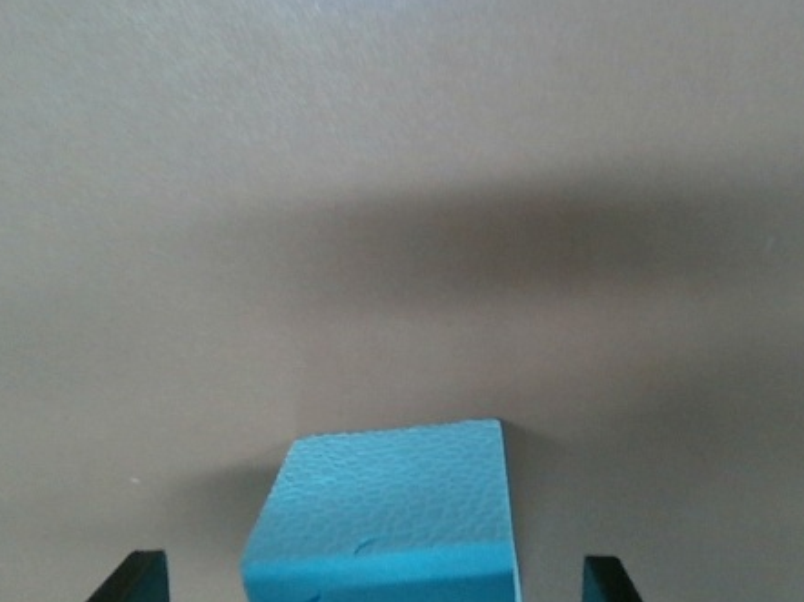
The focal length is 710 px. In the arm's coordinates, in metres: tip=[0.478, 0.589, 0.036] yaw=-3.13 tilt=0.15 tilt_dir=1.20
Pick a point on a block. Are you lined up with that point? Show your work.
Block: pixel (381, 553)
Where the gripper would land: (382, 571)
Error right in the picture ≈ 0.001 m
Error up in the picture ≈ 0.014 m
Picture right, in the arm's axes = (cos(yaw), sin(yaw)) = (cos(-3.13), sin(-3.13)) = (-1.000, -0.012)
Picture up, in the arm's axes = (-sin(yaw), cos(yaw)) = (0.012, -1.000)
Move = error right × picture right + error up × picture up = 0.001 × (-1.000, -0.012) + 0.014 × (0.012, -1.000) = (-0.001, -0.014) m
Target = tip + move = (0.478, 0.589) + (-0.001, -0.014) = (0.477, 0.575) m
Distance to move = √((-0.001)² + (-0.014)²) = 0.014 m
Lined up (within 0.02 m)? 0.014 < 0.02, so yes
